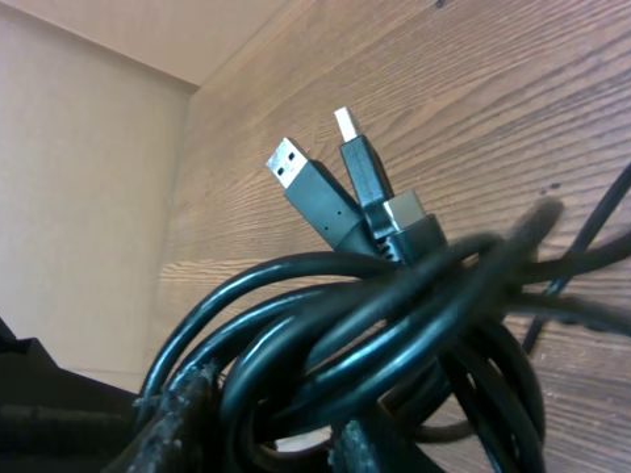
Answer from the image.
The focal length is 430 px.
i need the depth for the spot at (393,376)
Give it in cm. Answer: approx. 7.7 centimeters
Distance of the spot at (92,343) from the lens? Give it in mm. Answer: approx. 801 millimeters
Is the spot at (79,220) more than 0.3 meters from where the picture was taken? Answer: yes
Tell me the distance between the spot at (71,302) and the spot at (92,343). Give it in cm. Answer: approx. 8.9 centimeters
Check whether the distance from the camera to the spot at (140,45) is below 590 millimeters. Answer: no
